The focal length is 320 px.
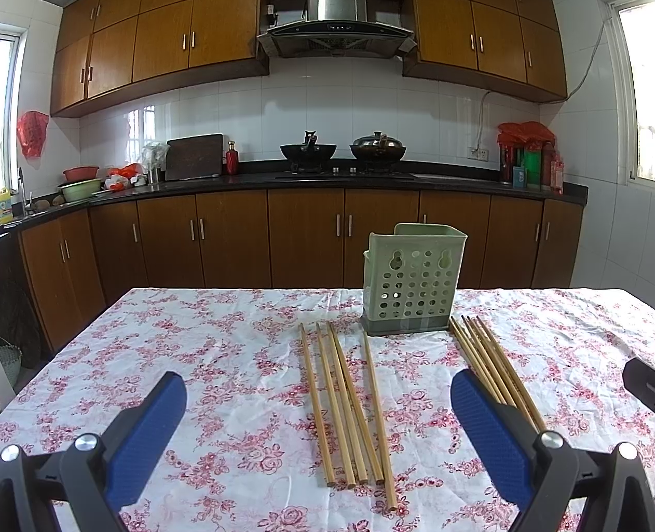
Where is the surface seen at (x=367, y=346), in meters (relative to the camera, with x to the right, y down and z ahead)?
(0.052, 0.103, 0.401)

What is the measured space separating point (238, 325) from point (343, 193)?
1.199m

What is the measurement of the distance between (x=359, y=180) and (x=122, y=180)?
1655 millimetres

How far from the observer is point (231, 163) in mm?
1948

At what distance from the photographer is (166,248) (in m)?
1.608

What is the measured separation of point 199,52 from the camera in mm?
1447

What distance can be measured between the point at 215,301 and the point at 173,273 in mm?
1309

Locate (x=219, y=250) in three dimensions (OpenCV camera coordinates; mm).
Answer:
(-567, -87, 1619)

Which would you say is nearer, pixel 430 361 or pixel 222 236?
pixel 430 361

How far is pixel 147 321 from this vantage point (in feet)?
1.485

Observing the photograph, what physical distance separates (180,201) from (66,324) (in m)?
0.964

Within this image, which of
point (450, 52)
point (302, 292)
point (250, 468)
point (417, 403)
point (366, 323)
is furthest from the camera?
point (450, 52)

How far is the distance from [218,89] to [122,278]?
4.599 feet

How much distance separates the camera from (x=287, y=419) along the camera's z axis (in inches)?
11.05

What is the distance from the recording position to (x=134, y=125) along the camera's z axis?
6.275 ft

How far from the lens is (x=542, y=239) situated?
159.8 cm

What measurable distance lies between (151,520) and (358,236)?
152.4 cm

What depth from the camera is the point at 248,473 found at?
0.215 m

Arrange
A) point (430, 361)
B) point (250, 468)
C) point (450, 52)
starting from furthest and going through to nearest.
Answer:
point (450, 52)
point (430, 361)
point (250, 468)

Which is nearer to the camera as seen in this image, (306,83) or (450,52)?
(450,52)

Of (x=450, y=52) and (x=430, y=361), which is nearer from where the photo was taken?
(x=430, y=361)

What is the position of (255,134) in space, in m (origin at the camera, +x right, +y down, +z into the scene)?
(-0.472, -0.885, 1.968)

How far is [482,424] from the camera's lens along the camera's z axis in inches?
3.34
